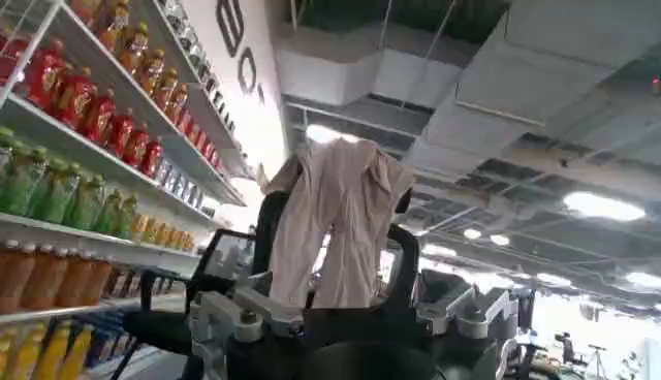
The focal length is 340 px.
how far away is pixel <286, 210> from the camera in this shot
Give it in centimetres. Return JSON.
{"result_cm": 70.8}
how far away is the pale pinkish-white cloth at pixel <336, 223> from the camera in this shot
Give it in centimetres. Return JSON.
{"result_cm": 73.8}
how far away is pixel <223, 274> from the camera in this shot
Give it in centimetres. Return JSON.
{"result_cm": 145.9}
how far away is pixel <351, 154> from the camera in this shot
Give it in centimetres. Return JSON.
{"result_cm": 77.7}
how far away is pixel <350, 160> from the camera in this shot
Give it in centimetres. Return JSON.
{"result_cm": 76.6}
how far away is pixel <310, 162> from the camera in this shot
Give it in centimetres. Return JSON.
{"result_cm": 72.9}
